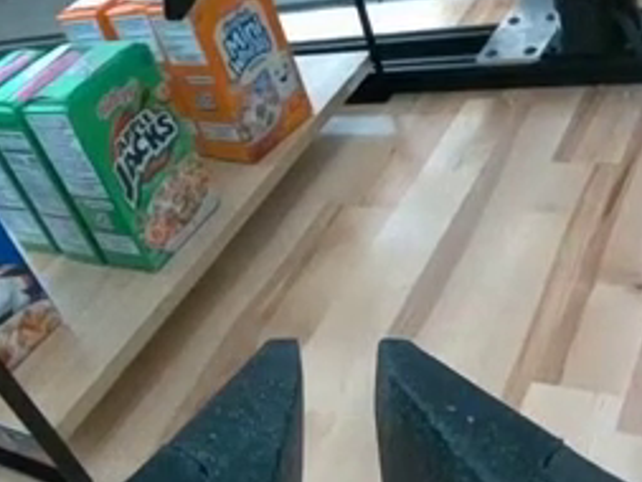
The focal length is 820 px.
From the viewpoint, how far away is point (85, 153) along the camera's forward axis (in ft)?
1.481

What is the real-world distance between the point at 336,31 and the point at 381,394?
74.5 cm

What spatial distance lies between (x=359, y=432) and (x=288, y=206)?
0.228 m

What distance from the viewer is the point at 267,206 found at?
61.2cm

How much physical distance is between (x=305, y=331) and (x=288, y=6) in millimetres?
2949

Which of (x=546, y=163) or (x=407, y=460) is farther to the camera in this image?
(x=546, y=163)

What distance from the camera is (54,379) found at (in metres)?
0.451

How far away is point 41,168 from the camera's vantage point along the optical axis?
1.597ft

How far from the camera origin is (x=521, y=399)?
0.402 metres

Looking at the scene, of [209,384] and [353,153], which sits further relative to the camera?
[353,153]

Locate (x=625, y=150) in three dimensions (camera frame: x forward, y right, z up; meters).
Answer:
(0.533, 0.192, 0.057)

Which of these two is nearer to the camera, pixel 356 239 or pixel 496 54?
pixel 356 239

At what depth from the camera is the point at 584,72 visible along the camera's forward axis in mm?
603

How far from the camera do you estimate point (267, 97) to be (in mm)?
567

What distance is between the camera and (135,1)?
0.545 m

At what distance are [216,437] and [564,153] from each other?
0.510 metres

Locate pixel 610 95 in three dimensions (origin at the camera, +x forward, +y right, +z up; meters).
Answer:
(0.590, 0.202, 0.103)
